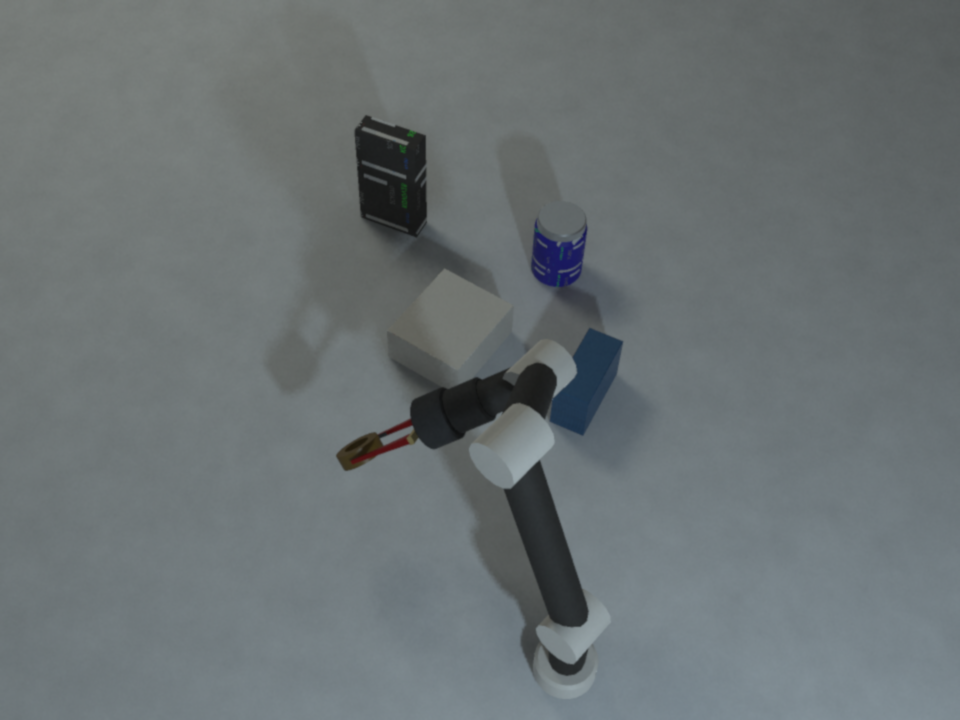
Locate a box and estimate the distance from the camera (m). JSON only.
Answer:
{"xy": [450, 330], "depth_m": 1.679}

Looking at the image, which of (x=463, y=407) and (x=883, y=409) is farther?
(x=883, y=409)

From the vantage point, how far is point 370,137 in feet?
5.688

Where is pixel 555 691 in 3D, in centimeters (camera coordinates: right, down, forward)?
(8.7, 38.2, 141.9)

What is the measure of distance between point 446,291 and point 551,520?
22.12 inches

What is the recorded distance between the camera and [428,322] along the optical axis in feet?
5.533

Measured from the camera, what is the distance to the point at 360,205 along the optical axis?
6.097 feet

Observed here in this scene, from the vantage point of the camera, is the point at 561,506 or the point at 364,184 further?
the point at 364,184

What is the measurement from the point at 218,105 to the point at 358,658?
0.997 meters

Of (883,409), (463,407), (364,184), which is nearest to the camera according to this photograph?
(463,407)

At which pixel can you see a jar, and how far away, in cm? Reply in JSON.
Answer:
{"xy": [559, 243], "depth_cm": 173.0}

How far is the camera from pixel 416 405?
55.63 inches

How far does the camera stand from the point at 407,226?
184.8 cm

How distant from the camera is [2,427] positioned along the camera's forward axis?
163.8 centimetres

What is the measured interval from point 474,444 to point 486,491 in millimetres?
437

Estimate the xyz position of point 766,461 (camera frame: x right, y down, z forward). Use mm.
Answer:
(381, 135, 1638)

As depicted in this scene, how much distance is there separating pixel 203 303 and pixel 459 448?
44.2cm

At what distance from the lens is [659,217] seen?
6.227 ft

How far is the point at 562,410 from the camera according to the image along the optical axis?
163.1cm
